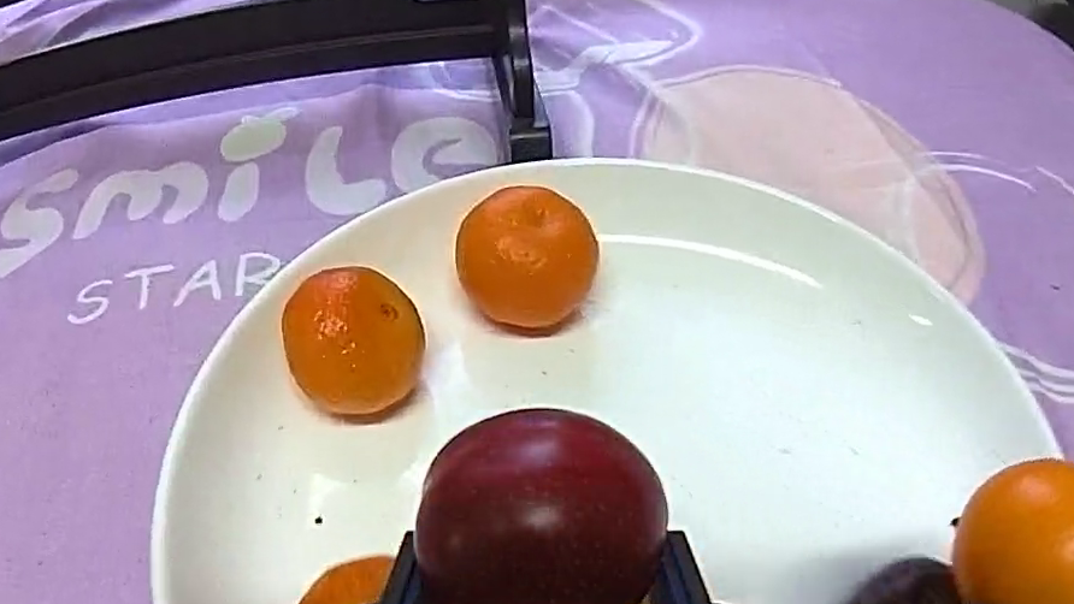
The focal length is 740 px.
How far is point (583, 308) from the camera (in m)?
0.25
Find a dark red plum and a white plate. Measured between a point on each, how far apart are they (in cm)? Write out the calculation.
Dark red plum: pixel (540, 530), depth ≈ 9.7 cm
White plate: pixel (855, 350), depth ≈ 24.1 cm
Gap in the image plane ≈ 11.3 cm
Depth gap = 24.1 − 9.7 = 14.4 cm
Straight-line distance = √(gap in the image plane² + depth gap²) = √(11.3² + 14.4²) = 18.3 cm
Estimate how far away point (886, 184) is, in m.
0.30
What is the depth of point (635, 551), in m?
0.10
